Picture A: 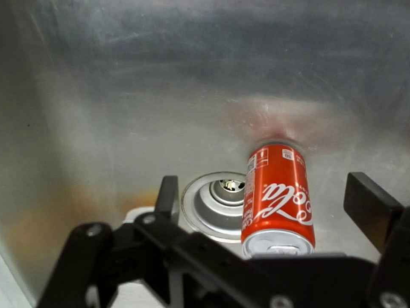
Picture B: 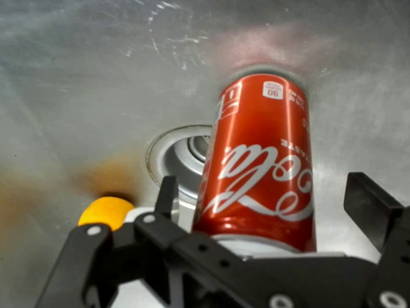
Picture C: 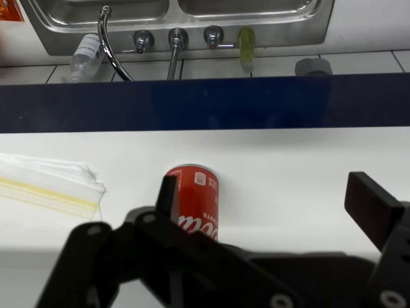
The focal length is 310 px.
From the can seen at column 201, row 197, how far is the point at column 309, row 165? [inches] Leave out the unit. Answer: 4.2
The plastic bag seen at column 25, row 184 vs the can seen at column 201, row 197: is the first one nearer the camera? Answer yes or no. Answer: no
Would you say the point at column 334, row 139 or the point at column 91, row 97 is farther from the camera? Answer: point at column 91, row 97
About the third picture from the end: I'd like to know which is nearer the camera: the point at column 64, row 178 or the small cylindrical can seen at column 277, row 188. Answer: small cylindrical can seen at column 277, row 188
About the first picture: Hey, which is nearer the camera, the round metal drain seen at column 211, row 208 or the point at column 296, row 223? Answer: point at column 296, row 223
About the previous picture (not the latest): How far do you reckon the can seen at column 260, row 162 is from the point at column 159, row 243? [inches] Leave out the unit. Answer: 2.4
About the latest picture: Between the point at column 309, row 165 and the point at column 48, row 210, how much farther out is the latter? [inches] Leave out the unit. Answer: 3.2
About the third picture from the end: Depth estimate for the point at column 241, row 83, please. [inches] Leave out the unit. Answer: 10.6
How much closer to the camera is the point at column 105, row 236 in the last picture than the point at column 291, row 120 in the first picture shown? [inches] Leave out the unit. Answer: 7.2
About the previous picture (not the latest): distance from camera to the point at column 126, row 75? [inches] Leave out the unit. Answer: 7.8
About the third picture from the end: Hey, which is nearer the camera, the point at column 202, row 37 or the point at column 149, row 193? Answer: point at column 202, row 37
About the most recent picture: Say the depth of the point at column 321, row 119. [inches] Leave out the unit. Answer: 10.4
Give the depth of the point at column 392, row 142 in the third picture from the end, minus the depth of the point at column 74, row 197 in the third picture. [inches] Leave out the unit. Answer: -2.9
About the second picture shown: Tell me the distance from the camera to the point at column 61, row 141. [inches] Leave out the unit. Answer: 10.0
